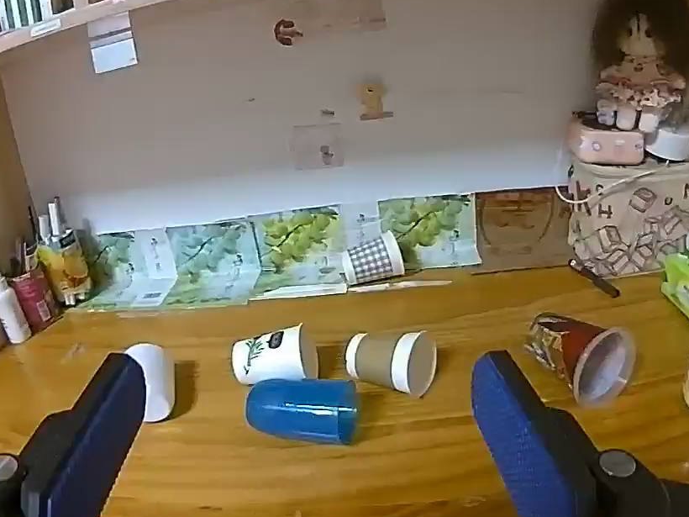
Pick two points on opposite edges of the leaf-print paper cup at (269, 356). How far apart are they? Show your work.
Physical size ≈ 9.7 cm
Edges: (232, 361), (315, 350)
Size in the image = √((315 − 232)² + (361 − 350)²) = 84 px
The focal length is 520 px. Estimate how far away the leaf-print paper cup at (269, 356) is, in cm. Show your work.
Depth = focal length × physical size ÷ size in the image = 520 × 9.7 ÷ 84 = 60.0 cm
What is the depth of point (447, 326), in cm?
64.5
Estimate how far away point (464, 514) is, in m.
0.378
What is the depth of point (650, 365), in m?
0.484
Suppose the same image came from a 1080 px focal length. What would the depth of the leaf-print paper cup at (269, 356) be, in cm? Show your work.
Depth = focal length × physical size ÷ size in the image = 1080 × 9.7 ÷ 84 = 124.7 cm
